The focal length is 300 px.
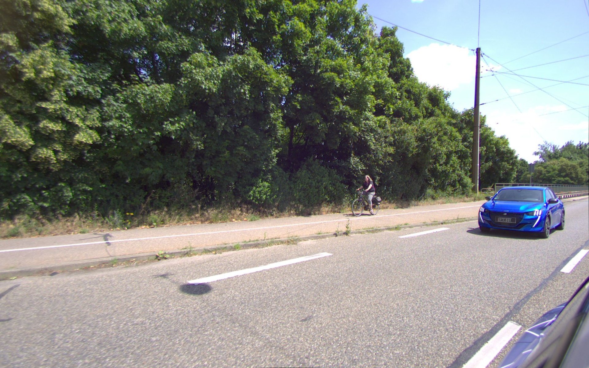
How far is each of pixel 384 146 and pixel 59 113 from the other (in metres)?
13.4

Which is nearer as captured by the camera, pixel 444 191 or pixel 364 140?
pixel 364 140

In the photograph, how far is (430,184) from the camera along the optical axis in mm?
19753

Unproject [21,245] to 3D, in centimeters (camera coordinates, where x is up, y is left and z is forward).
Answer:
(-132, 569, 642)

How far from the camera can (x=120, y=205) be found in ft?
30.9

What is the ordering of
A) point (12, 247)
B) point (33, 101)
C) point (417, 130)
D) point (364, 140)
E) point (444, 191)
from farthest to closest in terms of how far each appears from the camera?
point (444, 191) → point (417, 130) → point (364, 140) → point (33, 101) → point (12, 247)

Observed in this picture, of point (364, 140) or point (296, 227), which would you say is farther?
point (364, 140)

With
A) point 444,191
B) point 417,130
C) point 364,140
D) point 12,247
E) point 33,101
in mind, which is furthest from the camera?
point 444,191

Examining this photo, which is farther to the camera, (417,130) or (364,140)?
(417,130)

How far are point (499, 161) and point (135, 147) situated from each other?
36283mm

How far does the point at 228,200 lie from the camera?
11244mm

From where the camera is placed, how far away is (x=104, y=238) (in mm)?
7190

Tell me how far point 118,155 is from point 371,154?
35.3 feet

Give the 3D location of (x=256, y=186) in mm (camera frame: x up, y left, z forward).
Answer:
(-211, 1288, 11362)

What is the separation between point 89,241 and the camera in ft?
22.8

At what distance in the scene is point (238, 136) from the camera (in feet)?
34.4

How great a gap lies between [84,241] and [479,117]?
27805 millimetres

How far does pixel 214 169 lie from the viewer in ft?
33.7

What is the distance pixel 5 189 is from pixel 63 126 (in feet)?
6.80

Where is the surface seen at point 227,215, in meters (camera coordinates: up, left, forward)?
(-1.18, 2.21, 10.73)

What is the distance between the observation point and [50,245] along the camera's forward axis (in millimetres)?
6455

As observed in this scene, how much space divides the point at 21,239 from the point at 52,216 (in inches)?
51.9

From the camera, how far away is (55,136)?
315 inches
